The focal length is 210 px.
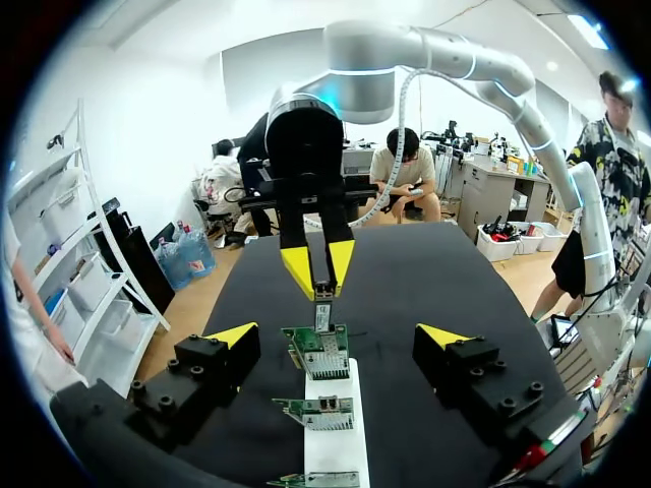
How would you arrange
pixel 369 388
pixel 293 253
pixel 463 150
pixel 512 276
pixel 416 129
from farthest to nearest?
pixel 416 129 → pixel 463 150 → pixel 512 276 → pixel 369 388 → pixel 293 253

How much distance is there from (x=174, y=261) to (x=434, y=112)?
3.48 metres

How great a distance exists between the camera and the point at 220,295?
454mm

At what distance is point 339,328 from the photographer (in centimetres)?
20.3

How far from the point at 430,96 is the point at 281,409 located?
325.8 cm

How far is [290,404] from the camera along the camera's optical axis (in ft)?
0.45

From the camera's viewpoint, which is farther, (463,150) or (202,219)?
(202,219)

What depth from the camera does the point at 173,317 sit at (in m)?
1.31

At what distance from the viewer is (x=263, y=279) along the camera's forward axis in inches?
19.70

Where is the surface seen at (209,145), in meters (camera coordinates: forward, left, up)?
(2.478, 1.851, 1.509)

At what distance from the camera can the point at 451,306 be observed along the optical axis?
0.37 m

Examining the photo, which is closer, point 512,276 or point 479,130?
point 512,276

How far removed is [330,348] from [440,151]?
2.50m

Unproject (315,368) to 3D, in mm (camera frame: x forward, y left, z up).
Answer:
(248, 25, -157)

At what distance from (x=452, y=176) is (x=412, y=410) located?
2524mm

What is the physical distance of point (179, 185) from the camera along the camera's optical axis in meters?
1.97

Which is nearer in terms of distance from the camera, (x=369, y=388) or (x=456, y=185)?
(x=369, y=388)

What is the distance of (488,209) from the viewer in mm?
1551

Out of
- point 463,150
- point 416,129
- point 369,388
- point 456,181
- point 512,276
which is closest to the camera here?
point 369,388

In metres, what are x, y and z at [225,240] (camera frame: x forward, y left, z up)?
(2.239, 1.267, 0.095)

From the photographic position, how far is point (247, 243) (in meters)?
0.65

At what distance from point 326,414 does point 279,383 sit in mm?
162

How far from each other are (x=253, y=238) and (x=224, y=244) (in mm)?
1832
